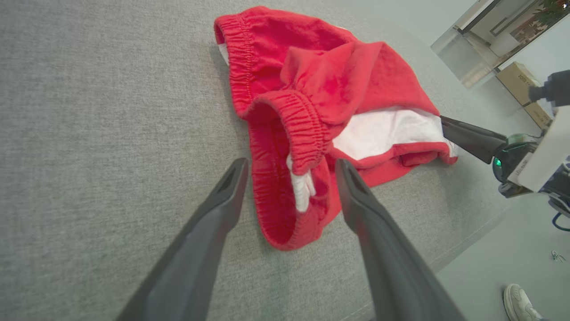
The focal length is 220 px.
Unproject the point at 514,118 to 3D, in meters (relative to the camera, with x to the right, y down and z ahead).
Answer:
(2.346, -0.367, 2.103)

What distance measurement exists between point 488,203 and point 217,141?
36.6cm

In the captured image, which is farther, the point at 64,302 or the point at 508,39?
the point at 508,39

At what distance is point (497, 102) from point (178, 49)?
3032mm

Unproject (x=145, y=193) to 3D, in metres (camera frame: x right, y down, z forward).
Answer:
(-0.072, 0.020, 0.111)

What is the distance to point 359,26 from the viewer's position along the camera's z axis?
340mm

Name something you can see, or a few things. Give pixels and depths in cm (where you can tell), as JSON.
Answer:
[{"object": "cardboard box", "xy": [521, 85], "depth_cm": 237.3}, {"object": "elastic waistband", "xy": [294, 170]}]

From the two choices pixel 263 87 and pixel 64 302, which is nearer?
pixel 64 302

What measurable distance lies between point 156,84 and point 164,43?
4.1 centimetres

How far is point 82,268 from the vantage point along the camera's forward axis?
9.0 centimetres

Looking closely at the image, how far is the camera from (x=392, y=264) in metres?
0.06

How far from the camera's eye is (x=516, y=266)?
0.83 metres

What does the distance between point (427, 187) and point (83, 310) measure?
0.28m

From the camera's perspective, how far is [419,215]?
20.6 cm

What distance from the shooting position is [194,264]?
0.204ft

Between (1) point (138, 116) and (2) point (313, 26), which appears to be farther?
(2) point (313, 26)

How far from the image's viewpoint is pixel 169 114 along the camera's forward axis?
0.436ft

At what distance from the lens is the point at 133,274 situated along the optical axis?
0.10 metres
